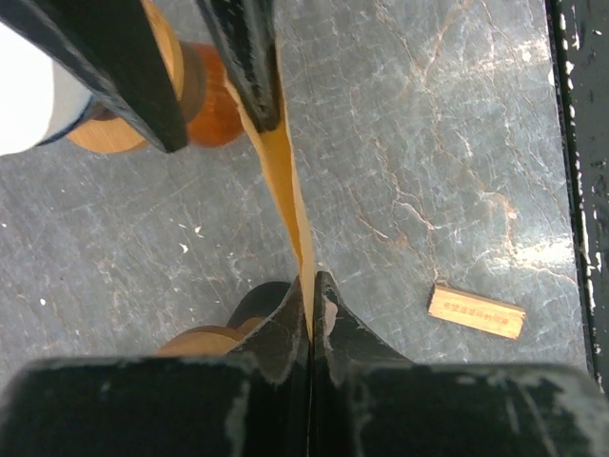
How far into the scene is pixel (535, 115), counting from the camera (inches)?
12.5 inches
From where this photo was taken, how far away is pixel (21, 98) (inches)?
6.8 inches
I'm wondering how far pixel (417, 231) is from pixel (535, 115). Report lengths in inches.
5.1 inches
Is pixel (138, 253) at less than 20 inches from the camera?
yes
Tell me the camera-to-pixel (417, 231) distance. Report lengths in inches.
14.0 inches
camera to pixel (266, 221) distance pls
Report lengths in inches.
15.5 inches
